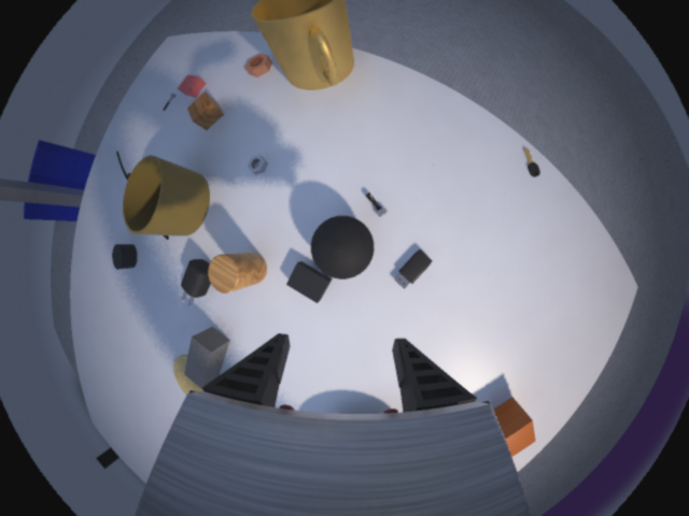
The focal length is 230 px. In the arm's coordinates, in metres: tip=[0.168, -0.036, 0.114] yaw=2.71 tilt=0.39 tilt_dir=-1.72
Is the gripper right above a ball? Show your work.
Ball: pixel (342, 247)
Going straight down, the gripper lands at: (356, 296)
Offset right in the image ≈ -0.010 m
Offset up in the image ≈ 0.050 m
Image right, in the arm's axes = (cos(yaw), sin(yaw)) = (cos(2.71), sin(2.71)) = (-0.908, 0.418)
Image up, in the arm's axes = (-sin(yaw), cos(yaw)) = (-0.418, -0.908)
Move = offset right · image right + offset up · image up = -0.010 · (-0.908, 0.418) + 0.050 · (-0.418, -0.908) = (-0.012, -0.050) m
New position = tip + move = (0.168, -0.036) + (-0.012, -0.050) = (0.156, -0.086) m
Distance to move = √((-0.012)² + (-0.050)²) = 0.051 m
Lined up (within 0.02 m)? 0.051 ≥ 0.02, so no
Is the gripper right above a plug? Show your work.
Plug: pixel (412, 269)
Going straight down, the gripper lands at: (356, 296)
Offset right in the image ≈ 0.054 m
Offset up in the image ≈ 0.031 m
Image right, in the arm's axes = (cos(yaw), sin(yaw)) = (cos(2.71), sin(2.71)) = (-0.908, 0.418)
Image up, in the arm's axes = (-sin(yaw), cos(yaw)) = (-0.418, -0.908)
Move = offset right · image right + offset up · image up = 0.054 · (-0.908, 0.418) + 0.031 · (-0.418, -0.908) = (-0.062, -0.006) m
New position = tip + move = (0.168, -0.036) + (-0.062, -0.006) = (0.106, -0.042) m
Distance to move = √((-0.062)² + (-0.006)²) = 0.062 m
Lined up (within 0.02 m)? 0.062 ≥ 0.02, so no
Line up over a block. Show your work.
Block: pixel (309, 282)
Going straight down, the gripper lands at: (356, 296)
Offset right in the image ≈ -0.047 m
Offset up in the image ≈ 0.015 m
Image right, in the arm's axes = (cos(yaw), sin(yaw)) = (cos(2.71), sin(2.71)) = (-0.908, 0.418)
Image up, in the arm's axes = (-sin(yaw), cos(yaw)) = (-0.418, -0.908)
Move = offset right · image right + offset up · image up = -0.047 · (-0.908, 0.418) + 0.015 · (-0.418, -0.908) = (0.036, -0.033) m
New position = tip + move = (0.168, -0.036) + (0.036, -0.033) = (0.204, -0.069) m
Distance to move = √(0.036² + (-0.033)²) = 0.049 m
Already lined up (within 0.02 m)? 0.049 ≥ 0.02, so no
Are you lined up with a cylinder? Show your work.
Cylinder: pixel (236, 271)
Going straight down, the gripper lands at: (356, 296)
Offset right in the image ≈ -0.101 m
Offset up in the image ≈ 0.027 m
Image right, in the arm's axes = (cos(yaw), sin(yaw)) = (cos(2.71), sin(2.71)) = (-0.908, 0.418)
Image up, in the arm's axes = (-sin(yaw), cos(yaw)) = (-0.418, -0.908)
Move = offset right · image right + offset up · image up = -0.101 · (-0.908, 0.418) + 0.027 · (-0.418, -0.908) = (0.080, -0.067) m
New position = tip + move = (0.168, -0.036) + (0.080, -0.067) = (0.248, -0.103) m
Distance to move = √(0.080² + (-0.067)²) = 0.104 m
Lined up (within 0.02 m)? 0.104 ≥ 0.02, so no
